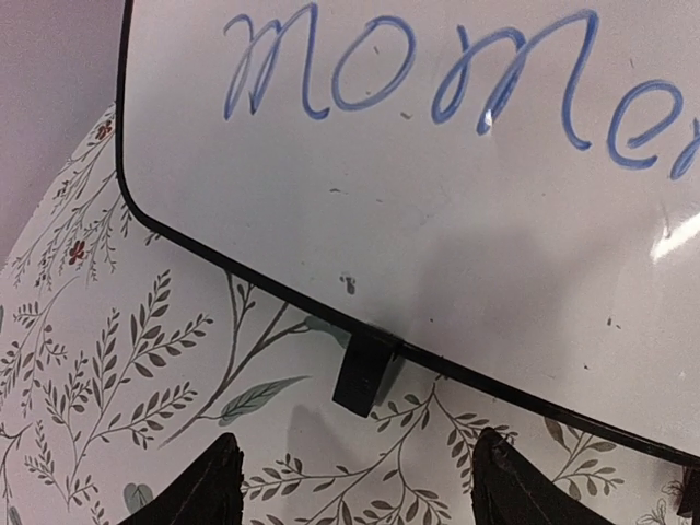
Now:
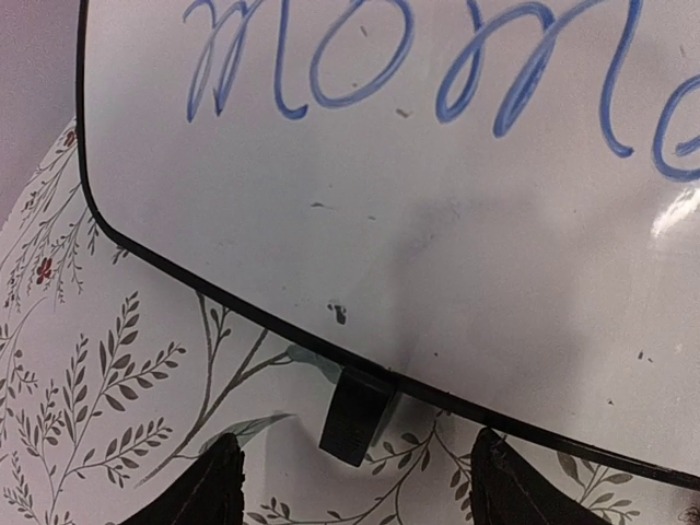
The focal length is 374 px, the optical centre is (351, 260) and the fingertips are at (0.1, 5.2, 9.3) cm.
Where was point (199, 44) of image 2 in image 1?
[238, 54]
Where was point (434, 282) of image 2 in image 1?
[430, 257]
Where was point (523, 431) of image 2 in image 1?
[512, 396]
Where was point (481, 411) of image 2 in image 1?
[474, 375]
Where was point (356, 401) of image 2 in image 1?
[365, 365]
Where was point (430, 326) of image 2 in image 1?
[428, 296]
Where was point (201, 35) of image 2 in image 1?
[240, 46]
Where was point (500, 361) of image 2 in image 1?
[488, 326]
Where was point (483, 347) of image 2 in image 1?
[473, 313]
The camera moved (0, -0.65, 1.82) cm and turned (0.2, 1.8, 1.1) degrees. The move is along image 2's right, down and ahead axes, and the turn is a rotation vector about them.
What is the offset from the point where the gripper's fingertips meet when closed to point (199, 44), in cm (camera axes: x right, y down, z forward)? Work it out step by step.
Match in image 1: (238, 54)
Lens distortion: too large to triangulate
Depth by eye: about 7.8 cm
Right of the camera: about -3.9 cm
Down from the camera: about -5.5 cm
Offset = (right, down, depth) - fingertips = (-3.9, -5.5, 7.8) - (0.1, 5.2, 9.3) = (-4.0, -10.7, -1.5) cm
Between the fingers? no
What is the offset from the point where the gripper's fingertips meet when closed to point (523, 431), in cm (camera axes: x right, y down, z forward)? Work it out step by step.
Match in image 1: (512, 396)
Lens distortion: too large to triangulate
Depth by eye: about 8.3 cm
Right of the camera: about 4.5 cm
Down from the camera: about 4.4 cm
Offset = (right, down, depth) - fingertips = (4.5, 4.4, 8.3) - (0.1, 5.2, 9.3) = (4.4, -0.8, -1.0) cm
Between the fingers? maybe
